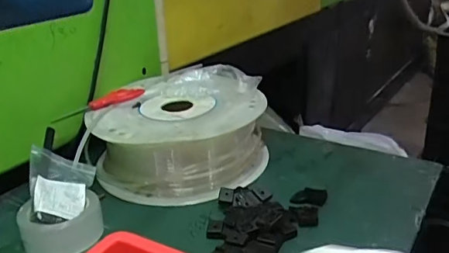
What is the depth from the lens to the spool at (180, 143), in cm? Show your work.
Edge pixels: (92, 134), (262, 134)
Physical size across the view ≈ 31.0 cm
Size in the image = 262 - 92 = 170 px
Focal length ≈ 450 px
Distance = focal length · physical size / size in the image = 450 · 31.0 / 170 = 82.1 cm
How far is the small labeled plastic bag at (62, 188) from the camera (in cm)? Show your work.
Edge pixels: (48, 149), (48, 223)
Physical size across the view ≈ 10.7 cm
Size in the image = 223 - 149 = 74 px
Distance = focal length · physical size / size in the image = 450 · 10.7 / 74 = 65.1 cm
